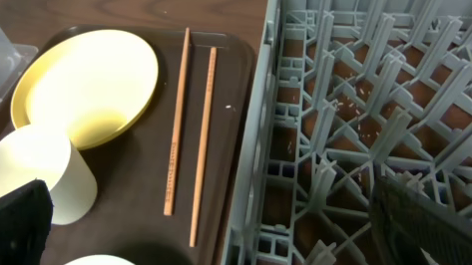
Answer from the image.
How far in the gripper's pointing direction does the cup at (34, 154) lie beyond the fingertips, in inches? Around 6.4 in
Am I, at my fingertips, closer than 8 in to the yellow plate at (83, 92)? (yes/no) No
sideways offset the cup at (34, 154) vs gripper
I need it in inches. 6.0 in to the left
